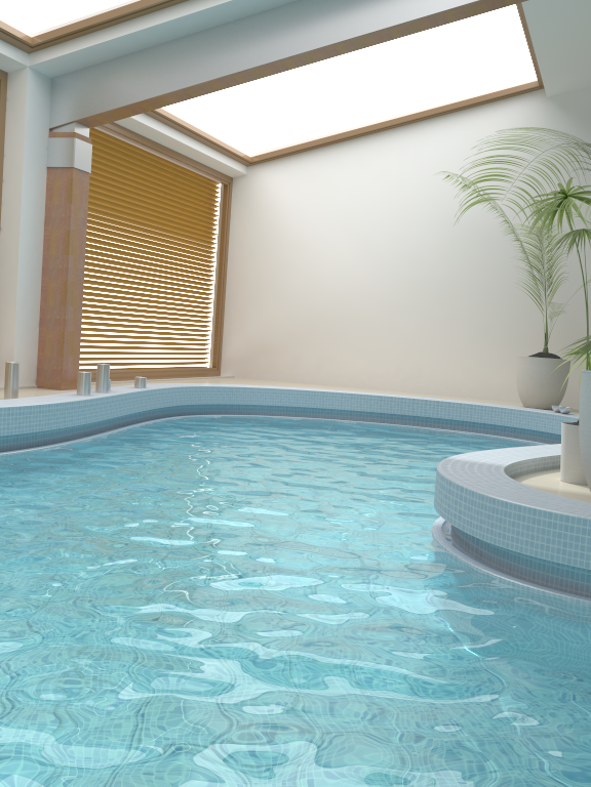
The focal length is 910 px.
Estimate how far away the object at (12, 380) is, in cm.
759.0
